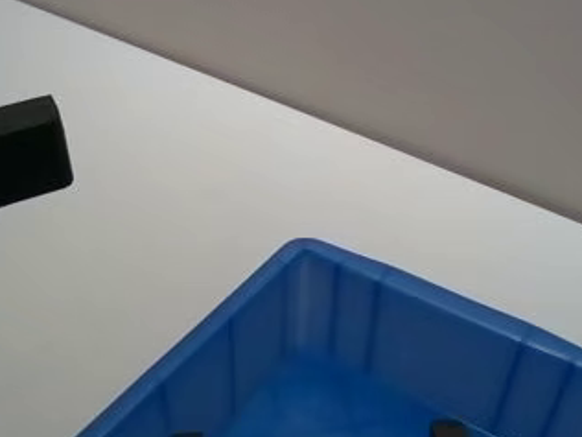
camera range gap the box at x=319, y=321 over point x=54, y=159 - 247 mm
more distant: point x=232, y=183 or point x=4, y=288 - point x=232, y=183
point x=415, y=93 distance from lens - 564 mm
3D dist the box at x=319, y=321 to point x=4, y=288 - 201 mm
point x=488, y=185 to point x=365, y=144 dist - 104 mm
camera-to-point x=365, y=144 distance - 596 mm
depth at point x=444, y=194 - 542 mm
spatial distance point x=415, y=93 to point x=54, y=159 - 453 mm
